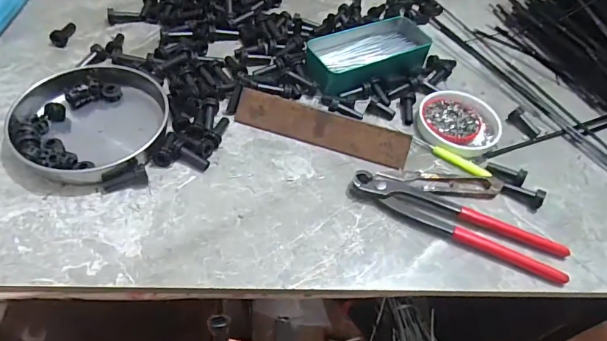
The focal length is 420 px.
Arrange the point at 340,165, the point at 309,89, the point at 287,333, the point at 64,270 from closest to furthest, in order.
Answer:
the point at 64,270 → the point at 340,165 → the point at 309,89 → the point at 287,333

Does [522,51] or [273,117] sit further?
[522,51]

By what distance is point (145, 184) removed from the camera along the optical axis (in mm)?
389

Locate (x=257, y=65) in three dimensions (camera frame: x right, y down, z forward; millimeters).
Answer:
(-55, -126, 510)

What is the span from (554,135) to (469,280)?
238 mm

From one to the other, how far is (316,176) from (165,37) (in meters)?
0.268

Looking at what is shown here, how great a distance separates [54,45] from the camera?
19.90 inches

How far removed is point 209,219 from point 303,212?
84mm

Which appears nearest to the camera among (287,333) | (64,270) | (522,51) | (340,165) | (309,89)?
(64,270)

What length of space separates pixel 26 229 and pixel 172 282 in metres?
0.132

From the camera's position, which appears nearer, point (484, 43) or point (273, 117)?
point (273, 117)

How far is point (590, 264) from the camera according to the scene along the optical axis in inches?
15.20

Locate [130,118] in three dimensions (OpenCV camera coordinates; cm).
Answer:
(-18.1, -5.4, 44.5)

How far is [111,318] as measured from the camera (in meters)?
0.865

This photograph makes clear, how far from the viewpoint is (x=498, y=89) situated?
0.533 metres

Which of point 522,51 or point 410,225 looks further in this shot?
point 522,51

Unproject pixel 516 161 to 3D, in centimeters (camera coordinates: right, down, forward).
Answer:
(22.5, -1.0, 44.7)

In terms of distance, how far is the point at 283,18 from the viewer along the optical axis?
56.5 centimetres

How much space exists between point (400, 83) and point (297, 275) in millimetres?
279

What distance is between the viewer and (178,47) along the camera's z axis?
0.507 meters

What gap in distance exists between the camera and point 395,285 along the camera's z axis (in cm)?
35.4

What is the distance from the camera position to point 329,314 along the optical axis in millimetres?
1091

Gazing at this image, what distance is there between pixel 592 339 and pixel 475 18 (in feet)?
3.361
